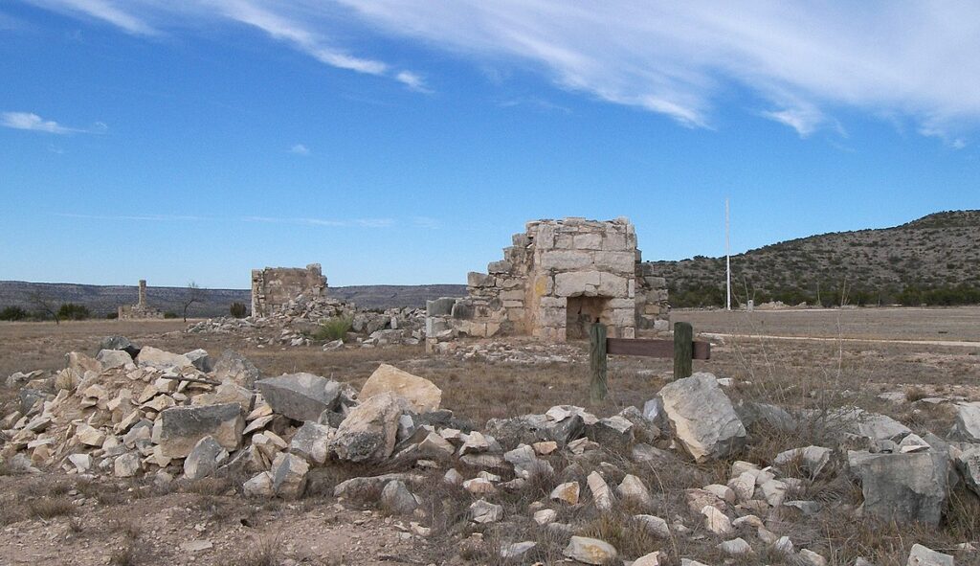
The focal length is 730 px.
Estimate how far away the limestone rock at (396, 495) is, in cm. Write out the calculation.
Edge pixels: (379, 502), (418, 502)
Real size: about 24.4 cm
Apparent size = 418 - 379 = 39 px
Depth = focal length * real size / apparent size = 730 * 24.4 / 39 = 456.7 cm
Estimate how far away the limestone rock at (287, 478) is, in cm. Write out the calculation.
Edge pixels: (289, 452), (289, 499)
Real size: about 31.1 cm
Apparent size = 499 - 452 = 47 px
Depth = focal length * real size / apparent size = 730 * 31.1 / 47 = 483.0 cm
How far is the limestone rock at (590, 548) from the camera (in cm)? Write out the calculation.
Edge pixels: (567, 545), (617, 560)
Real size: about 26.8 cm
Apparent size = sqrt((617 - 567)^2 + (560 - 545)^2) = 52 px
Depth = focal length * real size / apparent size = 730 * 26.8 / 52 = 376.2 cm
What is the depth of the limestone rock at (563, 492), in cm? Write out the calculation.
Edge pixels: (550, 493), (580, 493)
Real size: about 18.7 cm
Apparent size = 580 - 550 = 30 px
Depth = focal length * real size / apparent size = 730 * 18.7 / 30 = 455.0 cm
